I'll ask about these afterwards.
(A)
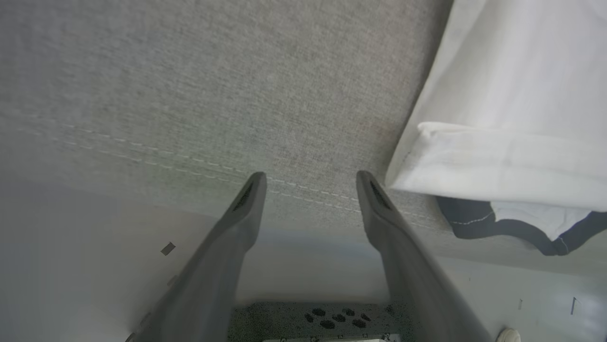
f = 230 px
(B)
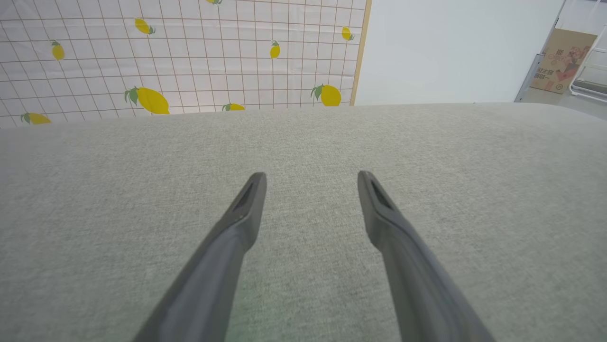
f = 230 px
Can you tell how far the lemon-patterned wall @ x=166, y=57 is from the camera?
Relative to the camera, the lemon-patterned wall @ x=166, y=57 sits at a depth of 67.8 centimeters.

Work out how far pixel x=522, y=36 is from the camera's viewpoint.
In camera coordinates, pixel x=522, y=36 has a depth of 112.0 centimeters.

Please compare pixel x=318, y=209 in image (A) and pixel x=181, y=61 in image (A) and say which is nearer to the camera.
Of pixel x=318, y=209 in image (A) and pixel x=181, y=61 in image (A), nearest the camera position is pixel x=181, y=61 in image (A).

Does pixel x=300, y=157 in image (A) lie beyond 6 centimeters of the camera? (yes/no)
Yes

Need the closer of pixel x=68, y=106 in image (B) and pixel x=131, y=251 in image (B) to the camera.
In the depth comparison of pixel x=68, y=106 in image (B) and pixel x=131, y=251 in image (B), the closer one is pixel x=131, y=251 in image (B).

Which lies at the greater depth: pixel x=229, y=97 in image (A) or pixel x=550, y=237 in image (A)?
Depth comparison of pixel x=229, y=97 in image (A) and pixel x=550, y=237 in image (A): the farther is pixel x=550, y=237 in image (A).

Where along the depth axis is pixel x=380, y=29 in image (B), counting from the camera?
From where the picture was taken, pixel x=380, y=29 in image (B) is about 86.0 centimeters away.

